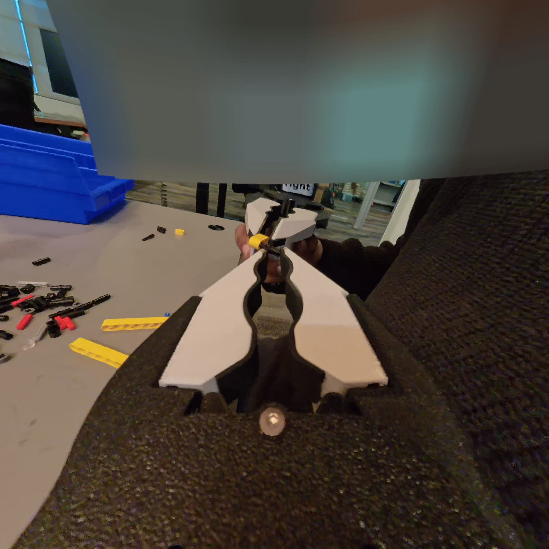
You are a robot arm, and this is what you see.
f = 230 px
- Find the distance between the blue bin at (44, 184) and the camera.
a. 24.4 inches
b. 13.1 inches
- b.
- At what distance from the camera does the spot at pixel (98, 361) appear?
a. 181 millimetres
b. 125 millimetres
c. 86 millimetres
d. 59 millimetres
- a.
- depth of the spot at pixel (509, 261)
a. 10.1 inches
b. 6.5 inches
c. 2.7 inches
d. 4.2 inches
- d.
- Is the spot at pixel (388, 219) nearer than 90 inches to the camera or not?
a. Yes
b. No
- b.
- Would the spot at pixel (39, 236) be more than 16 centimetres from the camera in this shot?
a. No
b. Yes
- b.
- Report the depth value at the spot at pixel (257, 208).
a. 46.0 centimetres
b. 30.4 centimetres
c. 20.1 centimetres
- c.
